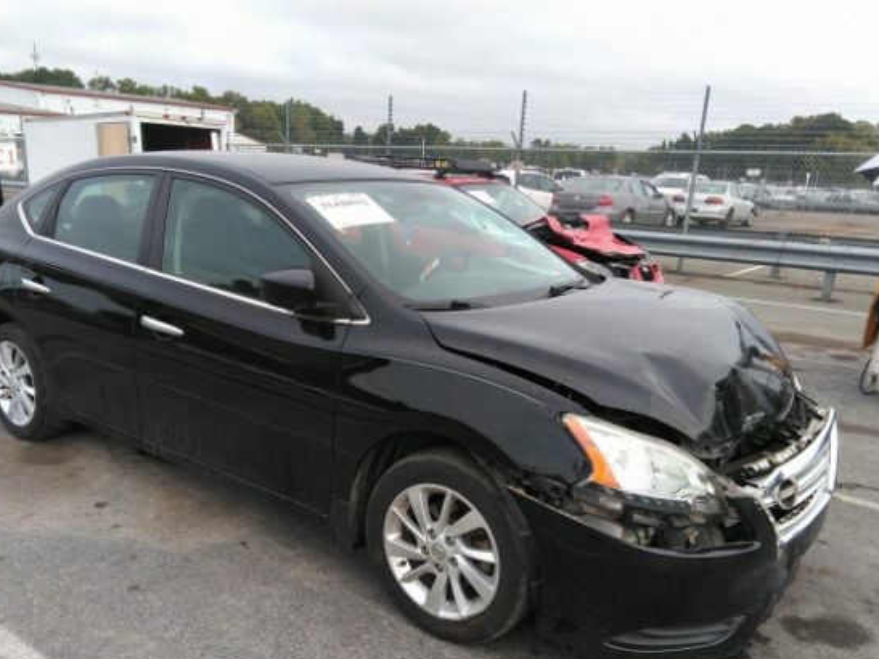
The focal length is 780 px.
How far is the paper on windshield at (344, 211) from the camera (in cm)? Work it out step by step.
Opposite edges: (305, 199), (394, 221)
Physical span ≈ 39.0 cm
Span in pixels = √((394 - 305)² + (221 - 199)²) = 92 px
Depth = focal length · physical span / span in pixels = 780 · 39.0 / 92 = 330.7 cm
